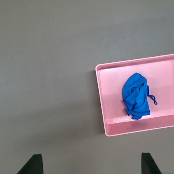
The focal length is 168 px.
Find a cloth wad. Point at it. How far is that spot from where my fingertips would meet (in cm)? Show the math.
Where the fingertips would meet: pixel (92, 156), depth ≈ 16.4 cm
Cloth wad: pixel (136, 96), depth ≈ 59.8 cm
Ahead = object depth − fingertip depth = 59.8 − 16.4 = 43.4 cm
Right of the fingertips ≈ 13.1 cm
Down from the fingertips ≈ -5.7 cm
Distance = √(ahead² + right² + down²) = √(43.4² + 13.1² + (-5.7)²) = 45.7 cm
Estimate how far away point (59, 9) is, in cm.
58.7
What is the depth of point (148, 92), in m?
0.627
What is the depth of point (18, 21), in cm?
59.0
